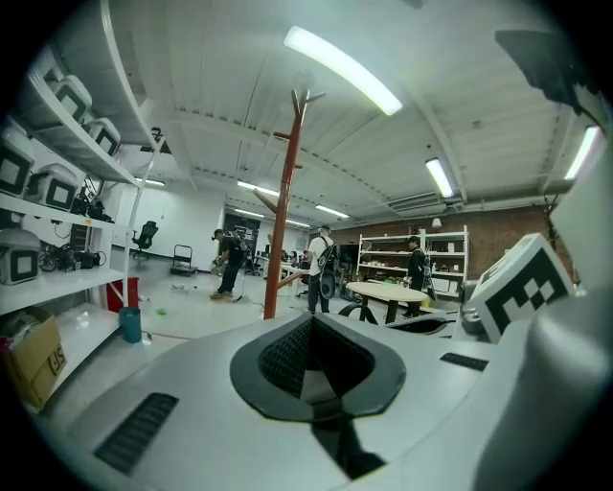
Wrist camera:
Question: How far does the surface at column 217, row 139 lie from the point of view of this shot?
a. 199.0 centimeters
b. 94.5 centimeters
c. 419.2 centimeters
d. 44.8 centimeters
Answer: a. 199.0 centimeters

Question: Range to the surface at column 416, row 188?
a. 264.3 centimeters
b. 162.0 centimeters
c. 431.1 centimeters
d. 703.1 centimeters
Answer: a. 264.3 centimeters

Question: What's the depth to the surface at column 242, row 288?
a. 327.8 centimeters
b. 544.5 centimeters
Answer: a. 327.8 centimeters

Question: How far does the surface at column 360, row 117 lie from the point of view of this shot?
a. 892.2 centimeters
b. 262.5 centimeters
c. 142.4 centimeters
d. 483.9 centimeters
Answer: c. 142.4 centimeters

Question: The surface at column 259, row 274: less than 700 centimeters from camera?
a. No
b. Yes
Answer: b. Yes

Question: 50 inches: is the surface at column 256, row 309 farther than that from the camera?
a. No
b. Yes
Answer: b. Yes

